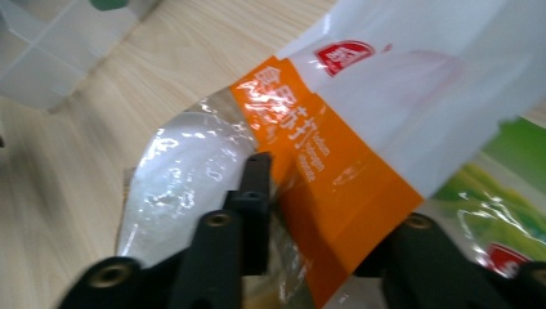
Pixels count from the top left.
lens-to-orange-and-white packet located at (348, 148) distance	8 centimeters
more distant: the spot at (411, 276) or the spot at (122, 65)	the spot at (122, 65)
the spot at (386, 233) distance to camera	6 centimeters
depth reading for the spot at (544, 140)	11 centimeters
